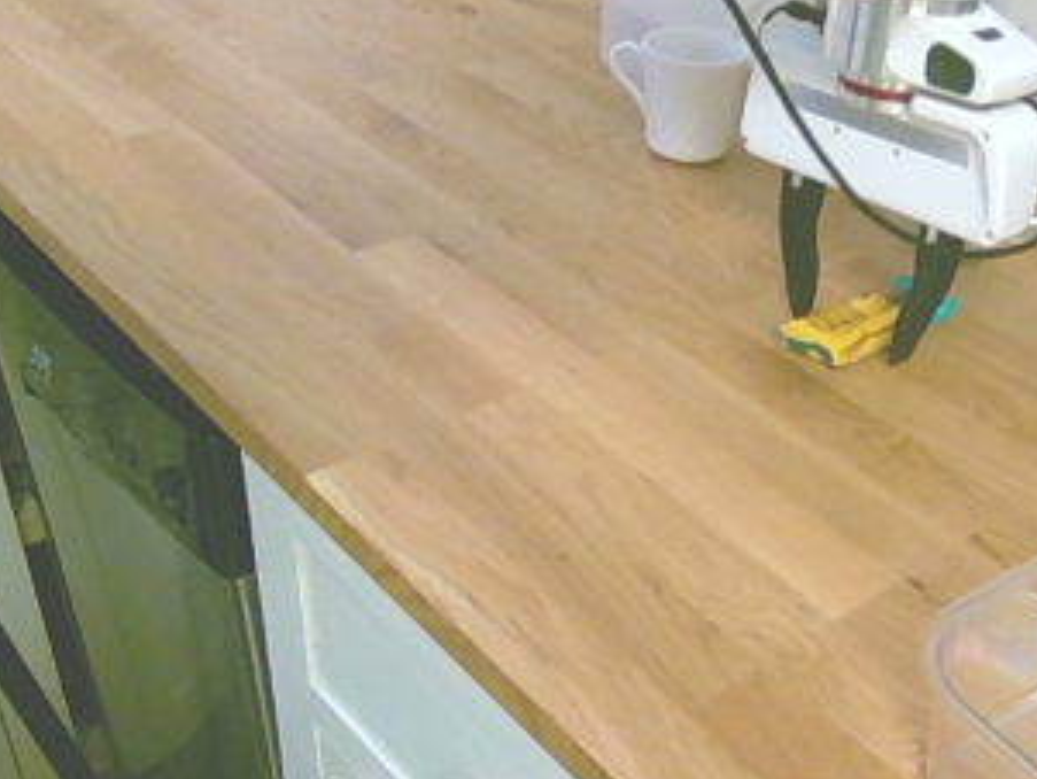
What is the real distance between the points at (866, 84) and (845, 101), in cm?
3.5
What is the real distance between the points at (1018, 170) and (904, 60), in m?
0.085
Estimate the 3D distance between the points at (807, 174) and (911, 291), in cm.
10.2
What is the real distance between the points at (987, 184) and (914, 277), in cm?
8.4
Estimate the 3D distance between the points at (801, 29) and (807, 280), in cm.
15.6
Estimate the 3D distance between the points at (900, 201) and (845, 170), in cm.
4.3
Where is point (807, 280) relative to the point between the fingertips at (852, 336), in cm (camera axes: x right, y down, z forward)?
-2.8, -3.7, 0.9
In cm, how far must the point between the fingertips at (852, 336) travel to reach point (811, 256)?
5.7
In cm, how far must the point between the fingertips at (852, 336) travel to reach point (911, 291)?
6.9
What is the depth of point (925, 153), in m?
0.757
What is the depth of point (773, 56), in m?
0.814
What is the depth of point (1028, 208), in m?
0.750
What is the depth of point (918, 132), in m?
0.759
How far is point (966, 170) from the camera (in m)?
0.741
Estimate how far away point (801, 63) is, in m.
0.800
